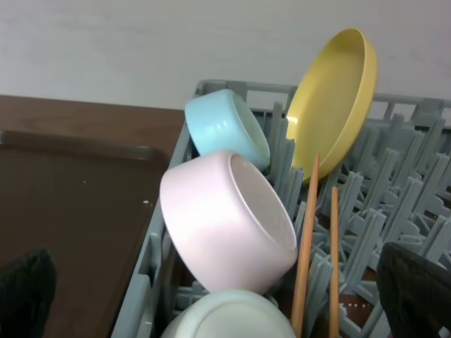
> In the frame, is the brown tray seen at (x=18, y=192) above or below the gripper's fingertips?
above
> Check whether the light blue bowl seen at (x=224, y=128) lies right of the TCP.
yes
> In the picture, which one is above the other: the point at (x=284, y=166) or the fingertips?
the point at (x=284, y=166)
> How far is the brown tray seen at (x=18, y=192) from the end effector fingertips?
36.0 cm
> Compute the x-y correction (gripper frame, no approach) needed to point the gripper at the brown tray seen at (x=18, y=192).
22.4 cm left, 12.5 cm down
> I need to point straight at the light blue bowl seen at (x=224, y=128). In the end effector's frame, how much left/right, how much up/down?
1.4 cm right, 3.7 cm down
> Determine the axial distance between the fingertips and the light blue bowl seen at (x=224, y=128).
23.0 cm
